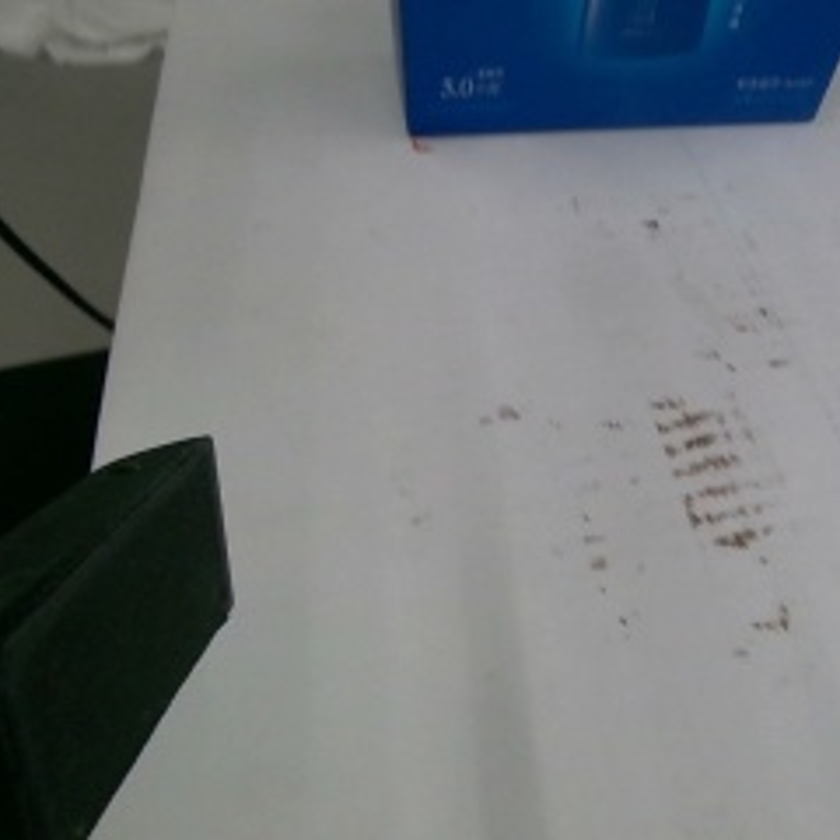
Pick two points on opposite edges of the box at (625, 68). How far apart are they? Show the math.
True size ≈ 24.3 cm
Edge pixels: (400, 68), (834, 68)
Size in the image = 834 - 400 = 434 px
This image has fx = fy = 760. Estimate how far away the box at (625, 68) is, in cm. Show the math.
Distance from the camera = focal length * true size / size in the image = 760 * 24.3 / 434 = 42.6 cm
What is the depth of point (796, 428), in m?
0.321
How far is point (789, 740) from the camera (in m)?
0.245
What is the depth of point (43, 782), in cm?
5.9
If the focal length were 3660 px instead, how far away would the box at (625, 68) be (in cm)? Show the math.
Distance from the camera = focal length * true size / size in the image = 3660 * 24.3 / 434 = 204.9 cm
